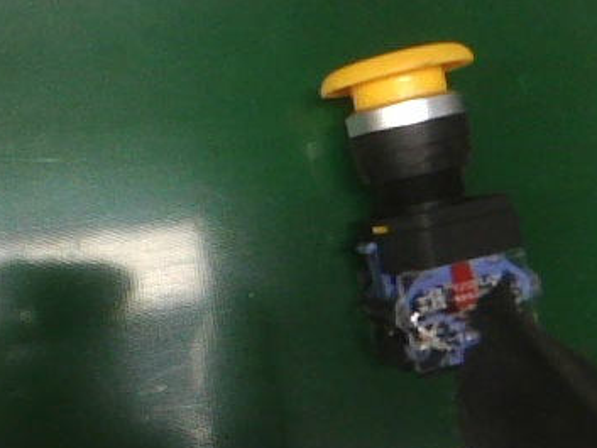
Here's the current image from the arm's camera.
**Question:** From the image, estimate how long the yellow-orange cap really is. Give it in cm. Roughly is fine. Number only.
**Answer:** 4

